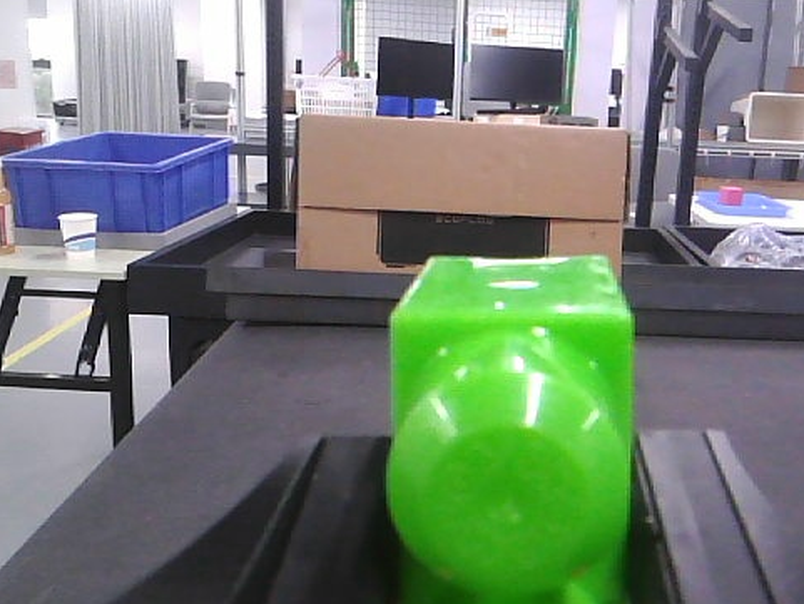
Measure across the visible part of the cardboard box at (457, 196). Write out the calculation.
Physical size: about 43.8 cm
Endpoints: (300, 193), (624, 200)
Size in pixels = sqrt((624 - 300)^2 + (200 - 193)^2) = 324 px
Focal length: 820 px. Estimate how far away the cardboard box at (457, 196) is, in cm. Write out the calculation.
Distance = focal length * physical size / size in pixels = 820 * 43.8 / 324 = 110.9 cm
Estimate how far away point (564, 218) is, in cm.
112.7
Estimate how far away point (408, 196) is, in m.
1.111
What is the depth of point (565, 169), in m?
1.118
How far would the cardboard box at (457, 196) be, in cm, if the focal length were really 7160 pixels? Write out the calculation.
Distance = focal length * physical size / size in pixels = 7160 * 43.8 / 324 = 967.9 cm
